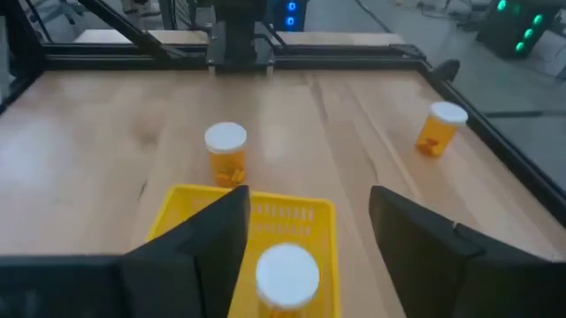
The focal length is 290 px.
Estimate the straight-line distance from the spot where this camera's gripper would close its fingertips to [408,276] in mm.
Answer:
41

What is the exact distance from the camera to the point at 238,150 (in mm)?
307

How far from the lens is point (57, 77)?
1.637ft

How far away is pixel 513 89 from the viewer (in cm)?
248.9

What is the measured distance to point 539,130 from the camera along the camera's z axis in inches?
81.80

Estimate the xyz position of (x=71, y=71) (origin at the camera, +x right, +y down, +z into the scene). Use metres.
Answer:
(-0.380, -0.156, 0.514)

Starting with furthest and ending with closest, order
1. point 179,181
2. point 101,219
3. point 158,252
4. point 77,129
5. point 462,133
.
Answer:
point 462,133 > point 77,129 > point 179,181 > point 101,219 > point 158,252

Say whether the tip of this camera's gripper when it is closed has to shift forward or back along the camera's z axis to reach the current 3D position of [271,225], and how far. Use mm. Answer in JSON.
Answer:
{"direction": "forward", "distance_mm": 176}

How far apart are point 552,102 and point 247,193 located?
10.548ft

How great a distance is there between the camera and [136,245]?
0.932ft

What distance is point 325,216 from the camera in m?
0.265

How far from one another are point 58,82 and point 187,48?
0.225 m

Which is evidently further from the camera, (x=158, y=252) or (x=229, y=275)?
(x=229, y=275)

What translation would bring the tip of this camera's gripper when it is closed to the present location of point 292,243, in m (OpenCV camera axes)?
(0.000, 0.069, 0.187)

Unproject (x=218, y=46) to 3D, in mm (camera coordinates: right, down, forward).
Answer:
(-122, -217, 555)

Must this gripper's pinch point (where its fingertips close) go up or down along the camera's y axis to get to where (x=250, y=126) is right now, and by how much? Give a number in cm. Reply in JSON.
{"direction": "up", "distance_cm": 6.6}

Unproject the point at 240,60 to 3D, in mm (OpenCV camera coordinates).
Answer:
(-77, -180, 527)

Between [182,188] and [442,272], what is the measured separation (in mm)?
239

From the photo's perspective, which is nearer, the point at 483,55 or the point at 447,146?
the point at 447,146

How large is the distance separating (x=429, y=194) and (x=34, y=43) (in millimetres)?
657

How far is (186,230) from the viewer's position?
71 mm

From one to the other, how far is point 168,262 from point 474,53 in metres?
3.768

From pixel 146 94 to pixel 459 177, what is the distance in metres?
0.490

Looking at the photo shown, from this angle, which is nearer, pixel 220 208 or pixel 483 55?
pixel 220 208

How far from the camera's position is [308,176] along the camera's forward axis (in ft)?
1.200

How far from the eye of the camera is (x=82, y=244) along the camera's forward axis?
0.280m

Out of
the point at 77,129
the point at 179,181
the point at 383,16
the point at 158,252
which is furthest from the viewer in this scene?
the point at 383,16
